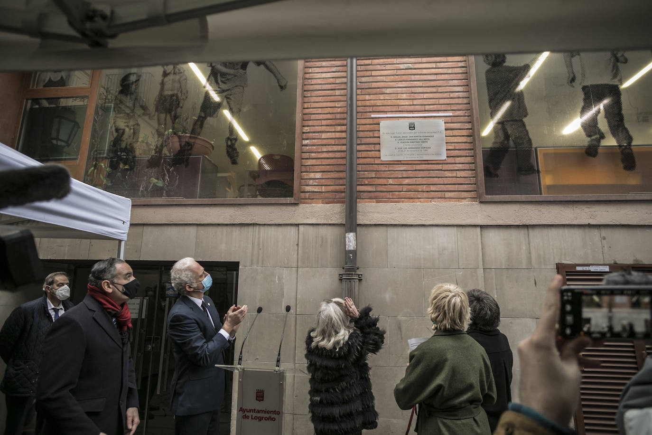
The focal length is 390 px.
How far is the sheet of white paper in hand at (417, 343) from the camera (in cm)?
370.3
